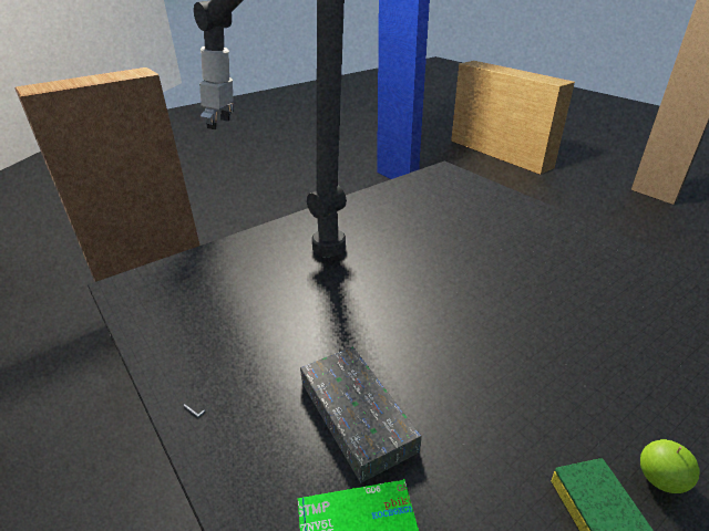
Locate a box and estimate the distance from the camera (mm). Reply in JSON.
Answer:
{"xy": [360, 414], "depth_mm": 659}

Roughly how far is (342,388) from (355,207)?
63.6cm

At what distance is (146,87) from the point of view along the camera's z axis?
5.161 feet

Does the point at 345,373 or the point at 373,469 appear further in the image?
the point at 345,373

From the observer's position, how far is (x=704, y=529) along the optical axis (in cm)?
56.0

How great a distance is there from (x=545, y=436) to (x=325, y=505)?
0.38m

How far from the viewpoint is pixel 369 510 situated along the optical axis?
1.390 feet

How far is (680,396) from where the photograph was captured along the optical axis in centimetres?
71.9

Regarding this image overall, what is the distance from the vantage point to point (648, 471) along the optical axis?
0.59 meters

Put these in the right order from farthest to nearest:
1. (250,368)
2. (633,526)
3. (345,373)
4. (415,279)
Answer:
(415,279)
(250,368)
(345,373)
(633,526)

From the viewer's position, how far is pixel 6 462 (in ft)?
4.87

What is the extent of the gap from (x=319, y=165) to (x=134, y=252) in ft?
3.83

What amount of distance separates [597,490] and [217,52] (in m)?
1.09

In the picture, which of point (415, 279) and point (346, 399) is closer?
point (346, 399)

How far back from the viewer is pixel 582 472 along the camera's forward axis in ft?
1.94

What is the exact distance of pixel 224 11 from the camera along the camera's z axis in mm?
1001

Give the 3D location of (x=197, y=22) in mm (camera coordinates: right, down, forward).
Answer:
(-350, -543, 1061)

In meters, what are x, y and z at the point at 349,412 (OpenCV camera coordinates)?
(-0.007, 0.204, 0.662)
